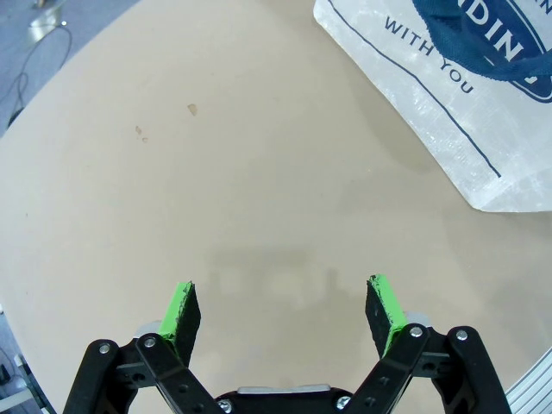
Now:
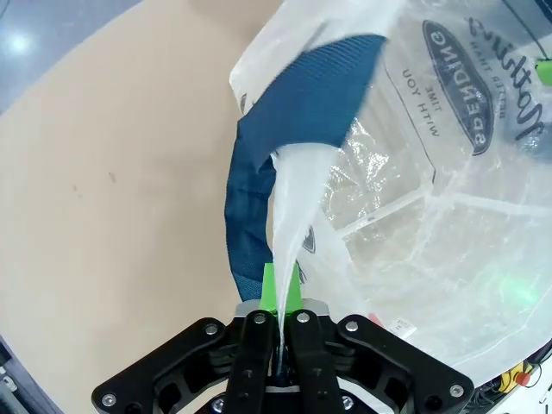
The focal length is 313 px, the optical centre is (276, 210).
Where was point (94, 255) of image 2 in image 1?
[160, 220]
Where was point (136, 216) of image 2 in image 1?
[228, 154]
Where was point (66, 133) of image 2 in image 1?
[136, 70]
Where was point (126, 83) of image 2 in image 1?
[214, 10]
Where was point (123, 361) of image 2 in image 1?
hidden
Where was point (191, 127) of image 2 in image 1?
[302, 42]
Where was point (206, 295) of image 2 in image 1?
[337, 271]
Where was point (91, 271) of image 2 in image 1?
[153, 245]
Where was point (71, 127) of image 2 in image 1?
[142, 62]
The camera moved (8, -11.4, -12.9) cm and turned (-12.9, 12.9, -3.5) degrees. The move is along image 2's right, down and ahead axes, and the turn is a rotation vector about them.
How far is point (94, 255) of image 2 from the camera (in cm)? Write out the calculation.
Match in image 1: (160, 220)
Lens distortion: too large to triangulate
Estimated depth ≈ 36.0 cm
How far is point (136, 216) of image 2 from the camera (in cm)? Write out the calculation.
Match in image 1: (228, 154)
Lens distortion: too large to triangulate
Estimated depth ≈ 35.9 cm
